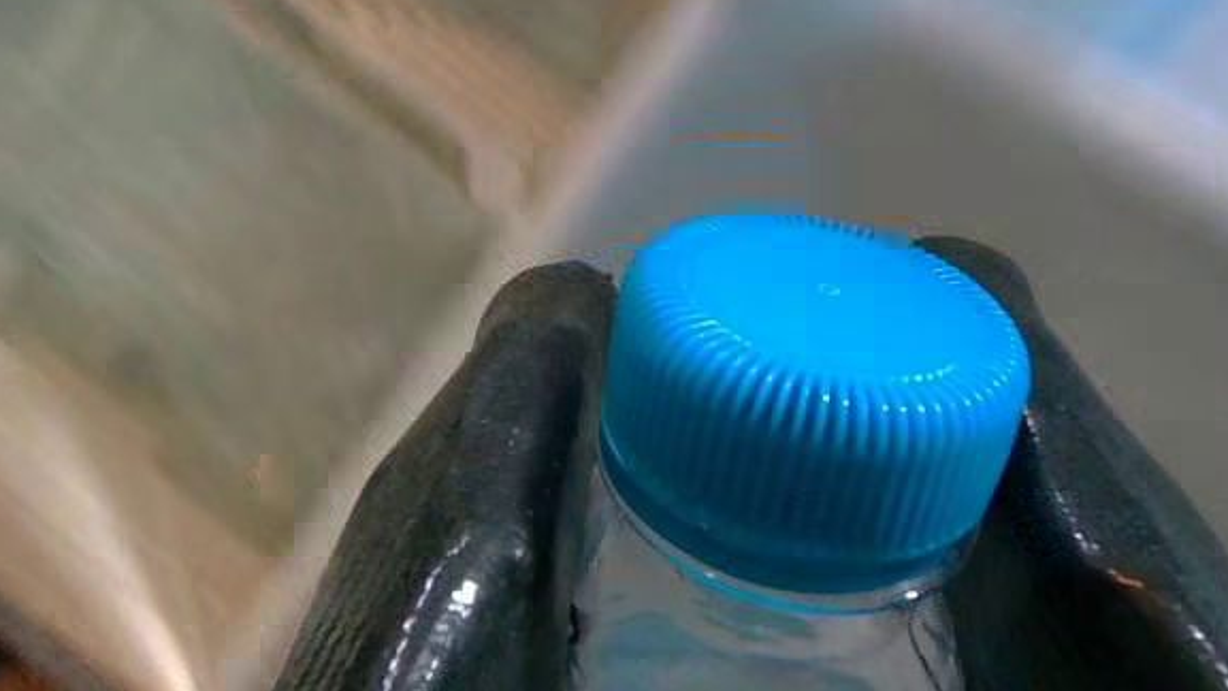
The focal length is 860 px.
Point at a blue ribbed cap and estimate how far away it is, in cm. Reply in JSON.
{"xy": [819, 387], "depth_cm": 5.6}
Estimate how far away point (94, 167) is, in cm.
41.3
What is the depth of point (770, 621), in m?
0.062
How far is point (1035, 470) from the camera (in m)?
0.061
